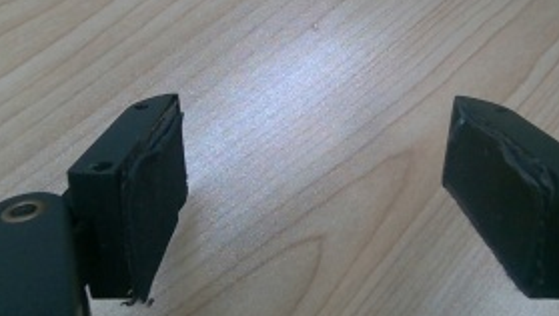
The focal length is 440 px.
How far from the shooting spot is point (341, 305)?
0.12 meters

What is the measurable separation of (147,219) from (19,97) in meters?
0.08

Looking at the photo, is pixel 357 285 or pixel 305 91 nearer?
pixel 357 285

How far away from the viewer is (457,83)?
0.15m

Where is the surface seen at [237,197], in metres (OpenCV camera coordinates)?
(-0.012, 0.011, 0.123)

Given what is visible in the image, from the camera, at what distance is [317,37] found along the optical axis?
147mm

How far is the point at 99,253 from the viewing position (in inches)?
2.92

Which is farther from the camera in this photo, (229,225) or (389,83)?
(389,83)

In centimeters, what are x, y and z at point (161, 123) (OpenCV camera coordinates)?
(-2.4, -0.7, 8.8)

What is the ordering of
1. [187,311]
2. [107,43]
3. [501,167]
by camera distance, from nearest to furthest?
[501,167] < [187,311] < [107,43]

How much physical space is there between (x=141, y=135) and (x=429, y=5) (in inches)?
4.88

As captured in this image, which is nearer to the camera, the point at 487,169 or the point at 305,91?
the point at 487,169

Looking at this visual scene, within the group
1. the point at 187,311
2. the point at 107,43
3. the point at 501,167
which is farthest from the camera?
the point at 107,43

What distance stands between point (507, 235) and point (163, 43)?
4.41 inches

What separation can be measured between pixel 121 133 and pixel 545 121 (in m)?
0.14

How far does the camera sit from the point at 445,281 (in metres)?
0.12

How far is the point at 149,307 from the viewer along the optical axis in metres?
0.11

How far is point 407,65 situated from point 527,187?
8.1 cm

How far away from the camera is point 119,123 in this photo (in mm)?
86

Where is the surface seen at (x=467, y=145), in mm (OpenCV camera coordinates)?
(40, -3, 92)

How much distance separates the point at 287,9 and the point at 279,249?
0.08 metres

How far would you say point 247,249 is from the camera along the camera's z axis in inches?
4.65

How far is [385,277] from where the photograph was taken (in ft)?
0.39
